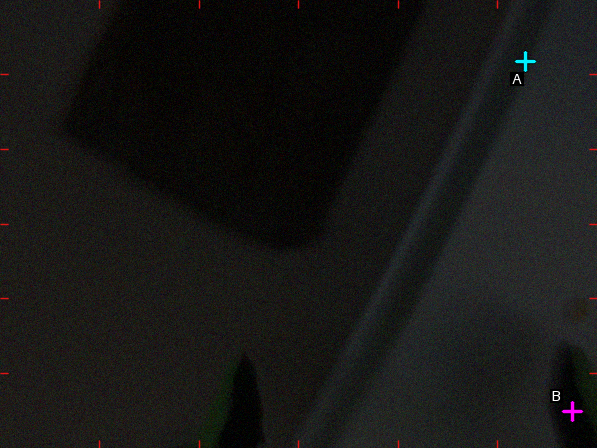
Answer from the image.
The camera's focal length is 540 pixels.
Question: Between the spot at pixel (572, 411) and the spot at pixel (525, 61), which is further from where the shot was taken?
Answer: the spot at pixel (525, 61)

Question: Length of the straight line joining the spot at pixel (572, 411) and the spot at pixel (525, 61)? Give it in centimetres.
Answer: roughly 17.6 centimetres

